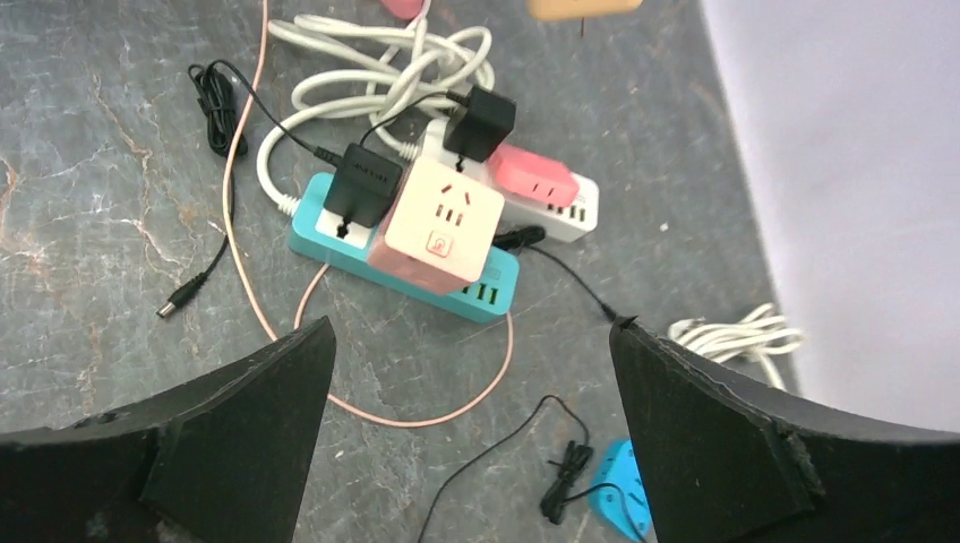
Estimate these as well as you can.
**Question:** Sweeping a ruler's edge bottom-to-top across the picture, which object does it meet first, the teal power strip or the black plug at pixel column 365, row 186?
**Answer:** the teal power strip

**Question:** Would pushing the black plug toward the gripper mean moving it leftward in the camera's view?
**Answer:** no

